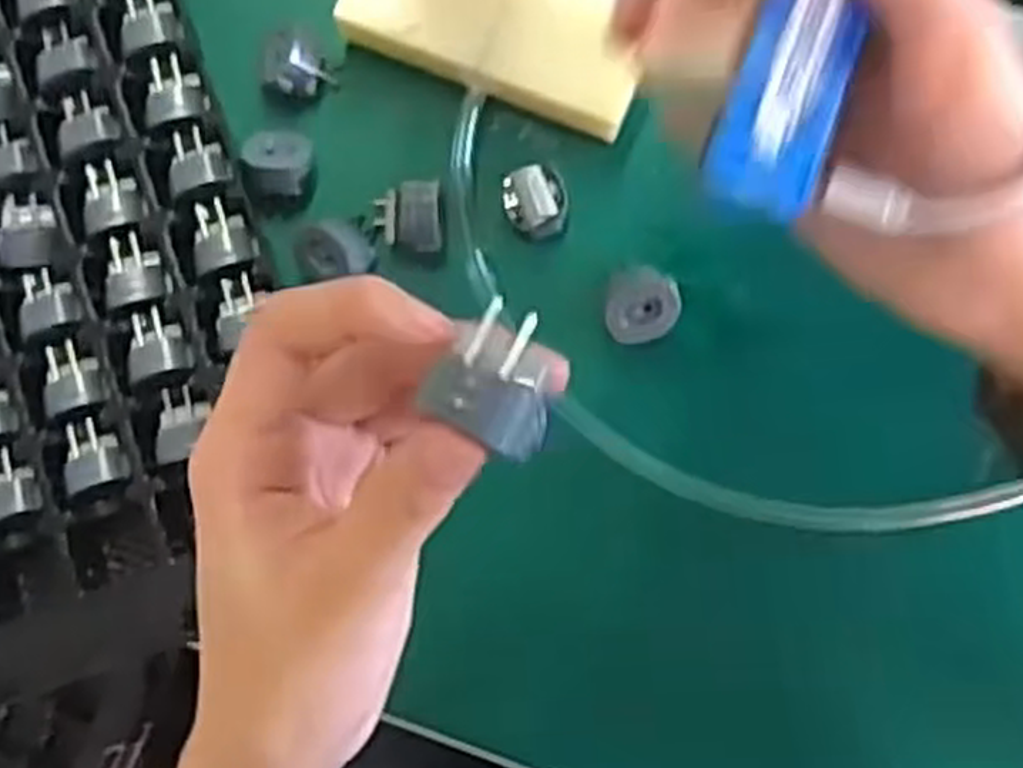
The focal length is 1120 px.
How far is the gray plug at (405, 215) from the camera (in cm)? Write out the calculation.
Endpoints: (413, 180), (413, 257)
True size ≈ 3.0 cm
Apparent size = 257 − 180 = 77 px
Distance = focal length × true size ÷ apparent size = 1120 × 3.0 ÷ 77 = 43.6 cm
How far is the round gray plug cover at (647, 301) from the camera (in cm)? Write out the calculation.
Endpoints: (642, 266), (642, 346)
True size ≈ 3.1 cm
Apparent size = 346 − 266 = 80 px
Distance = focal length × true size ÷ apparent size = 1120 × 3.1 ÷ 80 = 43.4 cm
